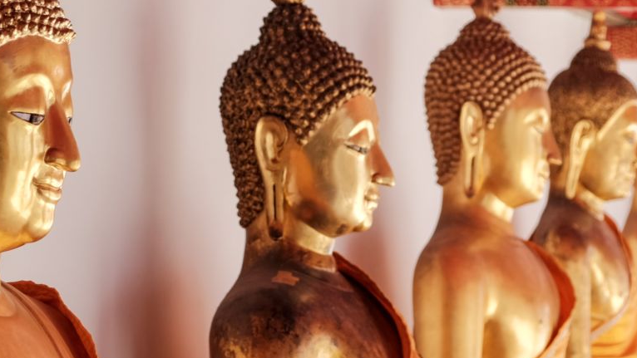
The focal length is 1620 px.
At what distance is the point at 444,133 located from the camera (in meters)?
3.86

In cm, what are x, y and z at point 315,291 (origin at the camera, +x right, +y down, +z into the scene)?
(-1, 20, 293)

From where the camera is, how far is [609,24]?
7.14 m

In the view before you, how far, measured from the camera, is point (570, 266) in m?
4.42

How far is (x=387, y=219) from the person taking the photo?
4.76 metres

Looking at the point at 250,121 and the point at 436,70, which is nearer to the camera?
the point at 250,121

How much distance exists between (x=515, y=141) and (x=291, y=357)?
1206 mm

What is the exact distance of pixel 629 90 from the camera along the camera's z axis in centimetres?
456

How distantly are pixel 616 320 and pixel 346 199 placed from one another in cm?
183

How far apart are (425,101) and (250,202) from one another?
99 centimetres

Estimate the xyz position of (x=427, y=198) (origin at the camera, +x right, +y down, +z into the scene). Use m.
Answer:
(0.35, 0.06, 5.26)

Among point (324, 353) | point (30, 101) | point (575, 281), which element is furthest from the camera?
point (575, 281)

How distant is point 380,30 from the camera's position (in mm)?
4642

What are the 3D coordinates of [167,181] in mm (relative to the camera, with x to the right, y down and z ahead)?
(-322, 6, 3465)

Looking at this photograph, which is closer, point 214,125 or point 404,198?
point 214,125

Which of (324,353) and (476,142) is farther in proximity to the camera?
(476,142)

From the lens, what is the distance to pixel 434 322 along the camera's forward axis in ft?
11.8

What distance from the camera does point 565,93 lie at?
454 centimetres

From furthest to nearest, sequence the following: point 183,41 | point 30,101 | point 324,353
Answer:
point 183,41
point 324,353
point 30,101

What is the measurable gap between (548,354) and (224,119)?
1135 mm

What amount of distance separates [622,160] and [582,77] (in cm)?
26

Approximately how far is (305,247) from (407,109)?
6.42ft

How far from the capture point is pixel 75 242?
10.1ft
